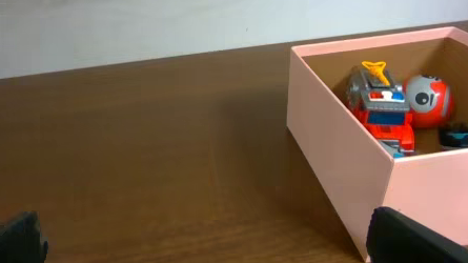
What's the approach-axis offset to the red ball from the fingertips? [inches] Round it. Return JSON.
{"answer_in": 10}

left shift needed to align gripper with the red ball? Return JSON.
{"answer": false}

